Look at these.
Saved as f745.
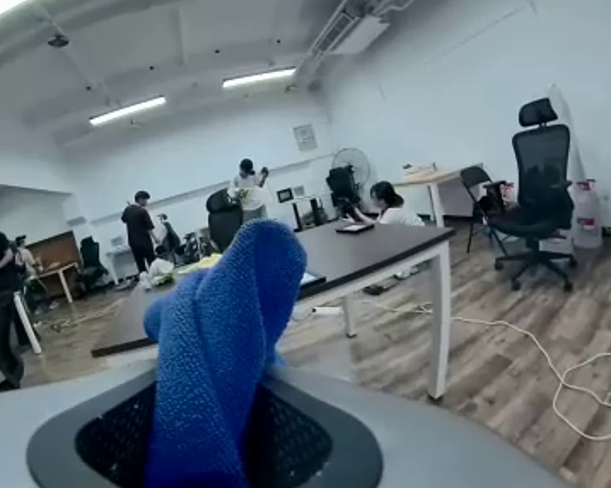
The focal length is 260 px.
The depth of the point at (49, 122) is 2.48 m.
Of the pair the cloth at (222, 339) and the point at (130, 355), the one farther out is the point at (130, 355).
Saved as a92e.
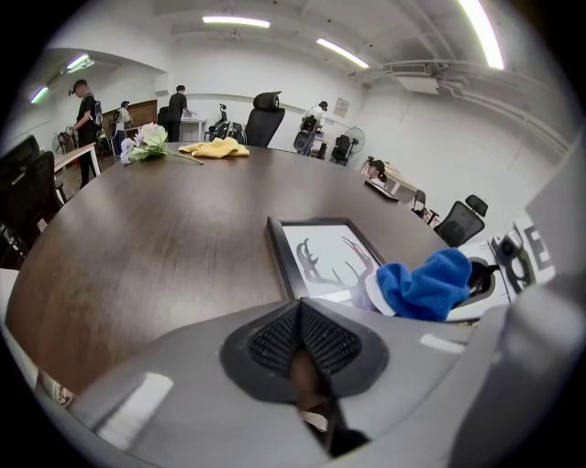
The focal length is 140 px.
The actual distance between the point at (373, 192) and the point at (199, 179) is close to 0.60 m.
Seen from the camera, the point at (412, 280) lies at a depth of 0.11 m.
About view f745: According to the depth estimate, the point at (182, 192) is 4.48 m from the camera.
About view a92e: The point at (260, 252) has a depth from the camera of 0.16 m.
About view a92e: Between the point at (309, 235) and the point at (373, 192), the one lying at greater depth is the point at (373, 192).
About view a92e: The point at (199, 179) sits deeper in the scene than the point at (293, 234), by 0.06 m.
